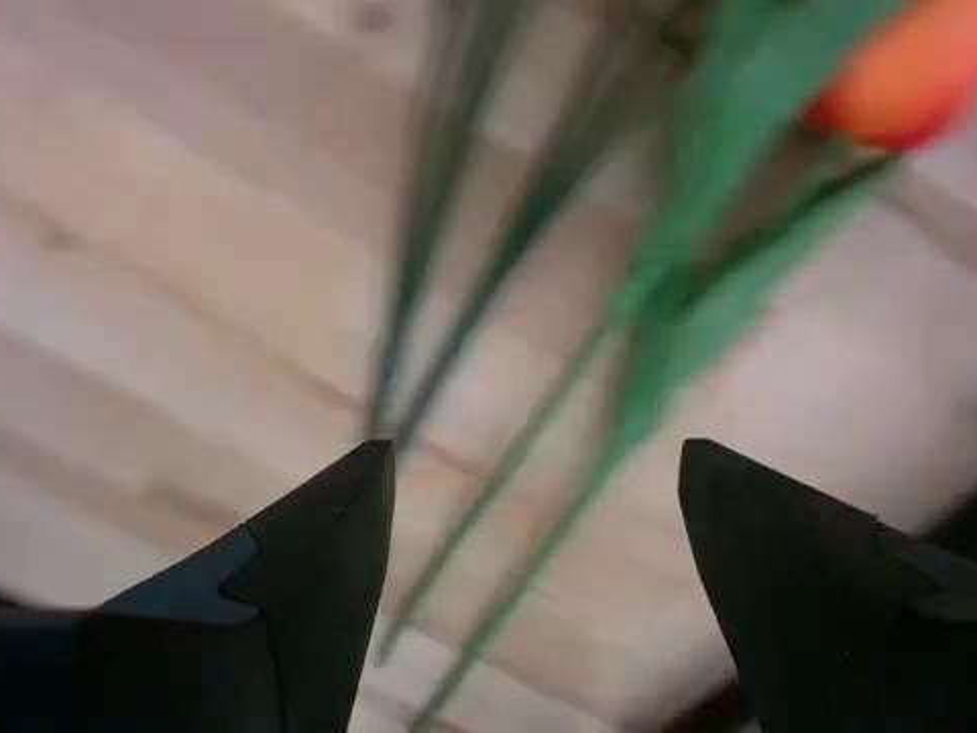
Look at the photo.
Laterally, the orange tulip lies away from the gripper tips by 7.0 centimeters right.
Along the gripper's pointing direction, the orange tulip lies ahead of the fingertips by 4.3 centimeters.
